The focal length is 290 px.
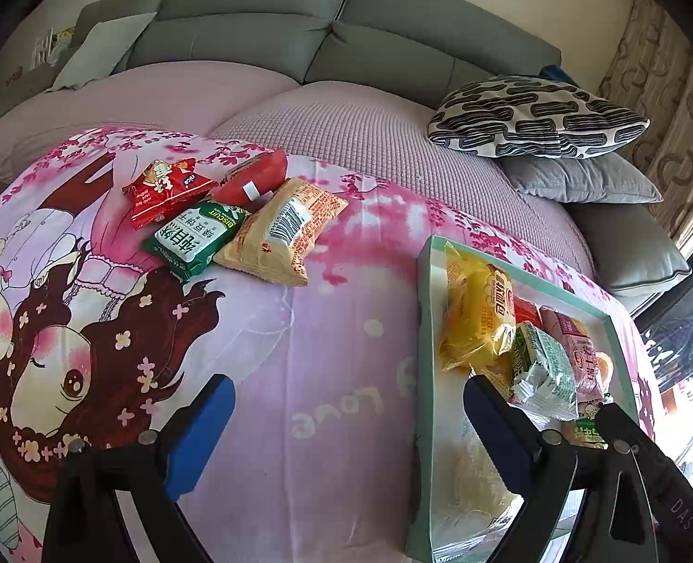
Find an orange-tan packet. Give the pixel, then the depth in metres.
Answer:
[284, 229], 0.179 metres

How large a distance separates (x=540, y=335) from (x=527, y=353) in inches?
1.27

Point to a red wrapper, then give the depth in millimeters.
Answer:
(256,177), 191 millimeters

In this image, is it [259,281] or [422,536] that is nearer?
[422,536]

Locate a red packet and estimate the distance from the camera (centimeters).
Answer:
[167, 191], 17.3 centimeters

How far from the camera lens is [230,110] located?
1.450 ft

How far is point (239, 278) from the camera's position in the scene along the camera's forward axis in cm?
18.6

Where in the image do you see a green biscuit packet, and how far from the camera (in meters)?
(195, 238), 0.169 meters

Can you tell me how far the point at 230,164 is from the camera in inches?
10.47

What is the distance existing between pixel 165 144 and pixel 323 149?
20.4 centimetres

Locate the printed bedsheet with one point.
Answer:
[302,350]

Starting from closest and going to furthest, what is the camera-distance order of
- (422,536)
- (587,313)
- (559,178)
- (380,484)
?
(422,536), (380,484), (587,313), (559,178)

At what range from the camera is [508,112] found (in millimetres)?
363

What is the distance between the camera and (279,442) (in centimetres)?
12.8

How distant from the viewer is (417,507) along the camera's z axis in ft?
0.354

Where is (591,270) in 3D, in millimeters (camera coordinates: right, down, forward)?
(472, -30, 403)

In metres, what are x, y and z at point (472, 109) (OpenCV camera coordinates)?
(0.218, -0.304, 0.400)

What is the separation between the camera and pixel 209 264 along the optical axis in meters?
0.188

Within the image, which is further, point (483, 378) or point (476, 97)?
point (476, 97)

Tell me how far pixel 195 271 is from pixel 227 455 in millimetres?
116

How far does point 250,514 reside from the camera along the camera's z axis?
0.100 meters
